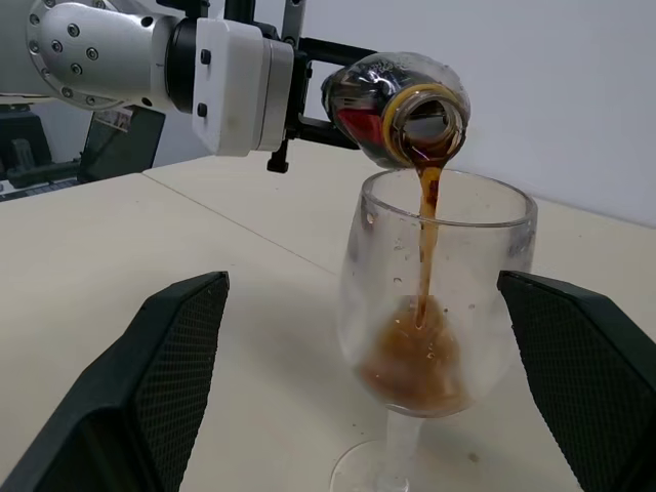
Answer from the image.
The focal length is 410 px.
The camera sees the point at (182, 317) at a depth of 7 centimetres.
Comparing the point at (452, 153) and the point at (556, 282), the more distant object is the point at (452, 153).
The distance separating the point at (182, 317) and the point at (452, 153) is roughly 11 centimetres.
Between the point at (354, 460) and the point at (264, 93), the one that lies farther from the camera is the point at (354, 460).
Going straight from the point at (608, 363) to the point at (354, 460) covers 21 centimetres.
